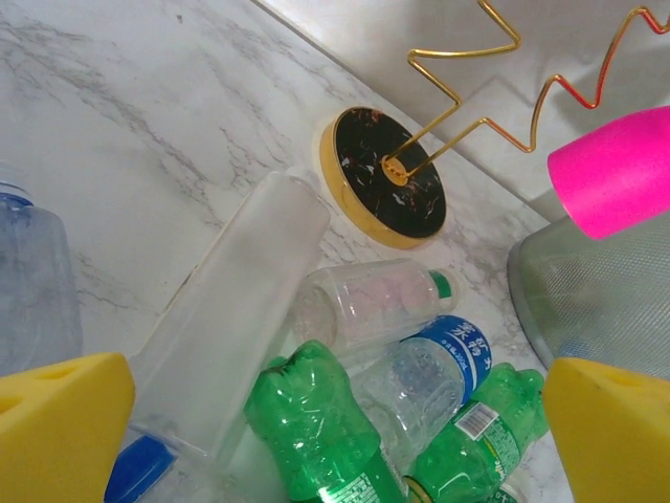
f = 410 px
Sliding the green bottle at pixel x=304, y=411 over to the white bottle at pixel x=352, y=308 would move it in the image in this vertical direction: up.
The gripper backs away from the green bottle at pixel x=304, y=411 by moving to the right.
